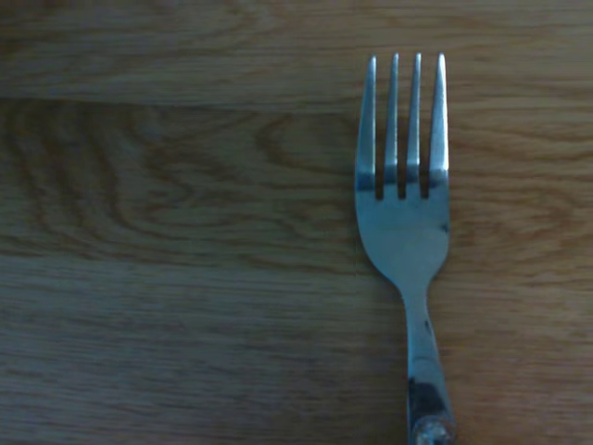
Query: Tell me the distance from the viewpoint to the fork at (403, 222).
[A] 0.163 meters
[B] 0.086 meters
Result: A
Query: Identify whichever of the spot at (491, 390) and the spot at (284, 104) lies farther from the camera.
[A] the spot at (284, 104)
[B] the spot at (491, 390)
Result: A
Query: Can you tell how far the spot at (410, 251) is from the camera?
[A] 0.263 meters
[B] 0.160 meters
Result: B
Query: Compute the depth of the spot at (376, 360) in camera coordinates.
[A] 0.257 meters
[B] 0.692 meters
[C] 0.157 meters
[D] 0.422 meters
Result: C
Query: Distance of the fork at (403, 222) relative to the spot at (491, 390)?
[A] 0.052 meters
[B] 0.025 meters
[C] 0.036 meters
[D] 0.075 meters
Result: A
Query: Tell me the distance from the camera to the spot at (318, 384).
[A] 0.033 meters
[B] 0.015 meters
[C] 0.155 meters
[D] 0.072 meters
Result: C
